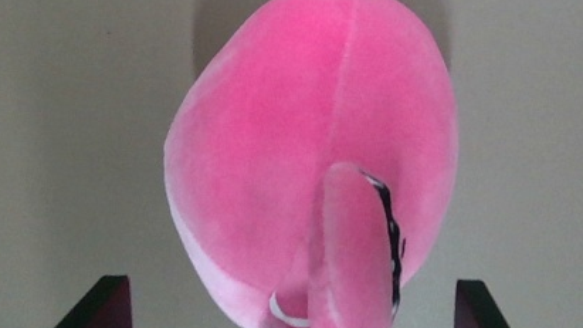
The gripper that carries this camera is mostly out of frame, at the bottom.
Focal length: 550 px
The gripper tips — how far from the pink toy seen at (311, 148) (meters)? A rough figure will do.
About 0.06 m.
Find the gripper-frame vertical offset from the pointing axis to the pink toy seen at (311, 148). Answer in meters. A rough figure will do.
Up by 0.04 m.
